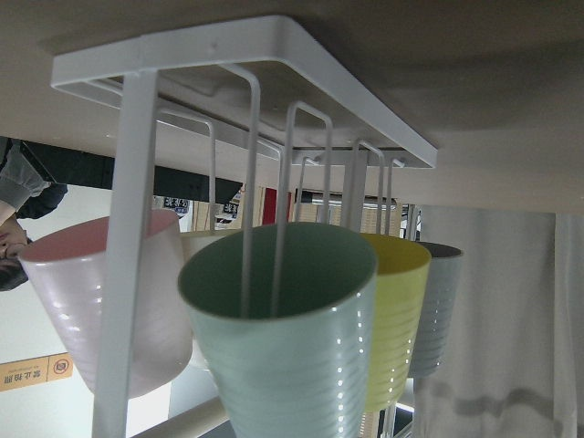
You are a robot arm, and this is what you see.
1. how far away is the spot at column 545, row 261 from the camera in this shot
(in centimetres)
About 124.9 cm
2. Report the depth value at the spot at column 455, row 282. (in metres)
About 0.273 m
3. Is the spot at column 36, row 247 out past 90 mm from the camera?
Yes
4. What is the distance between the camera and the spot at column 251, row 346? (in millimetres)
About 134 mm
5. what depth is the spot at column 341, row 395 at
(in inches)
About 6.0 in
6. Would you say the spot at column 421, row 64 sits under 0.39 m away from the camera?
Yes
